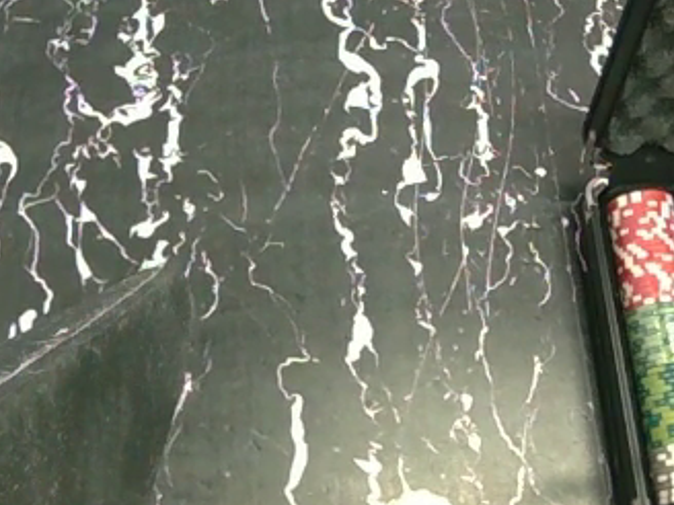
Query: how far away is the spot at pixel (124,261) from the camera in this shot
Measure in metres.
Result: 0.518
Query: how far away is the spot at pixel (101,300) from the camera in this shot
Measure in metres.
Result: 0.130
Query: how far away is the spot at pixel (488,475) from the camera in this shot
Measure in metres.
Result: 0.473
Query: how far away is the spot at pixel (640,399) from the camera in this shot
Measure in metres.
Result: 0.460
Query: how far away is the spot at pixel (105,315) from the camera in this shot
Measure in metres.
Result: 0.124
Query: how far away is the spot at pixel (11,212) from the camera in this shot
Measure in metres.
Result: 0.528
